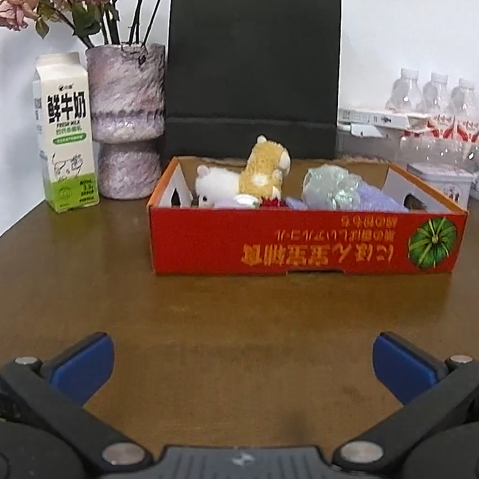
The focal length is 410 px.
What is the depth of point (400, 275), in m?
0.400
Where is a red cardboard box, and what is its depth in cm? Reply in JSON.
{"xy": [198, 242], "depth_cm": 37.4}
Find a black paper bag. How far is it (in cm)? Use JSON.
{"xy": [253, 60], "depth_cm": 54.0}
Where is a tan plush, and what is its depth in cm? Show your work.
Position in the image: (268, 163)
Opposite edges: (247, 162), (285, 175)
Size in the image = √((285 - 247)² + (175 - 162)²) = 40 px
Real size ≈ 5.2 cm
Distance from the camera = focal length · real size / size in the image = 410 · 5.2 / 40 = 53.3 cm
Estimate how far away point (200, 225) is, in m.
0.366
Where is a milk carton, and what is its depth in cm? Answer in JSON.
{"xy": [62, 114], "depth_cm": 51.1}
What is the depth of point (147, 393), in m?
0.244
